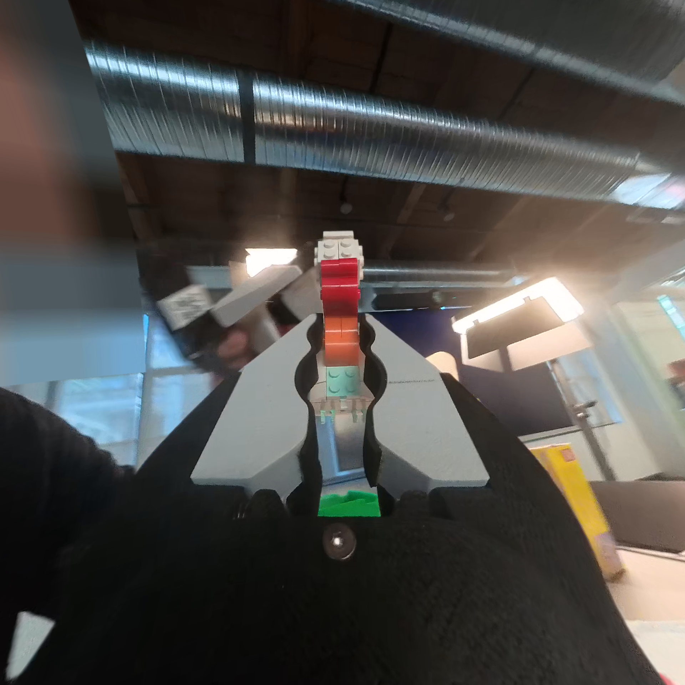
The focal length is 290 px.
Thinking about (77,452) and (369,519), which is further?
(77,452)

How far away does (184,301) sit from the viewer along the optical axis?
0.250 m

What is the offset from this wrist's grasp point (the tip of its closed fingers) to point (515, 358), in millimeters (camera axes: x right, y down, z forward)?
(471, 58, 629)

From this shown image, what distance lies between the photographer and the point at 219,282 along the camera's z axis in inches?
102.40

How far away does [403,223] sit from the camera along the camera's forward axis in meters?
3.066

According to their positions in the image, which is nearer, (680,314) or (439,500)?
(439,500)

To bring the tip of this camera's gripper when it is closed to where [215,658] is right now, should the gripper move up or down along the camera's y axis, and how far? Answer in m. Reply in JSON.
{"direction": "down", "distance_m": 0.056}

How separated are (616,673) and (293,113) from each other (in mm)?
2050

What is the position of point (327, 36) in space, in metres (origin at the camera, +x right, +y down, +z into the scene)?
(-0.095, -1.956, 1.840)

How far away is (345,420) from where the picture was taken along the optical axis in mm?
1660

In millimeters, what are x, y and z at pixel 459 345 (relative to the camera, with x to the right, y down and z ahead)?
(831, 21, 2037)

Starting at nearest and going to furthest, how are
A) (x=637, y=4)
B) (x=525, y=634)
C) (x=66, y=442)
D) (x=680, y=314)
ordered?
1. (x=525, y=634)
2. (x=66, y=442)
3. (x=637, y=4)
4. (x=680, y=314)

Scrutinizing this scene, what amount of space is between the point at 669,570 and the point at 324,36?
8.925ft

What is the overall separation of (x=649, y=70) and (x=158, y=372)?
14.531 feet

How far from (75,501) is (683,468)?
5.903 meters

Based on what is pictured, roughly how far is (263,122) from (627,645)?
2045 mm

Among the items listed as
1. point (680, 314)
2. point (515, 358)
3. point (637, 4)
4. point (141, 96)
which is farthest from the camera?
point (680, 314)

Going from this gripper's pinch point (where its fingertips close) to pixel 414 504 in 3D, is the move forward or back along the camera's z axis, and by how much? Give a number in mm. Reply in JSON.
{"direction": "back", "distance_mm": 95}

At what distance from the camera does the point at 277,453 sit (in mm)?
69

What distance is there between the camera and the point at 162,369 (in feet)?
9.691

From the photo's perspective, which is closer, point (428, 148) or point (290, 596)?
point (290, 596)

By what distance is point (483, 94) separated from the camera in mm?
2284

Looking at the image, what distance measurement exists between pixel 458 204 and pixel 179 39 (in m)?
2.619

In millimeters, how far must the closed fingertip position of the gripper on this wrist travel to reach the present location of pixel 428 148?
2194

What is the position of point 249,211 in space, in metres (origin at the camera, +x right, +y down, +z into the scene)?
(-0.881, -1.248, 2.736)

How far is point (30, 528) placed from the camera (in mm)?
257

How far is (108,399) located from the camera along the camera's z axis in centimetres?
274.6
